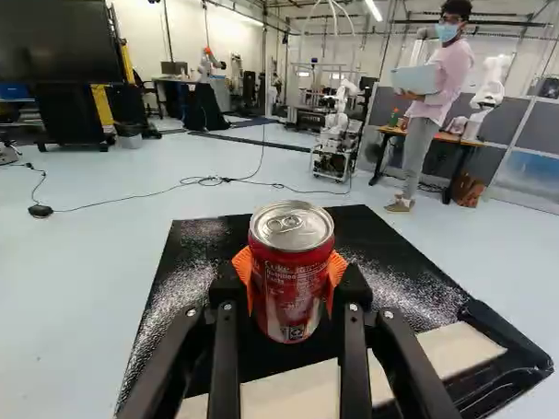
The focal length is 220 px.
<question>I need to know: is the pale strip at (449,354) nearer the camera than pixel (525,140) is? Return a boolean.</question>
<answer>true</answer>
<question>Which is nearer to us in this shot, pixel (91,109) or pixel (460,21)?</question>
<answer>pixel (460,21)</answer>
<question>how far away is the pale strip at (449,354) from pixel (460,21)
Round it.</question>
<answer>approximately 2.3 m</answer>
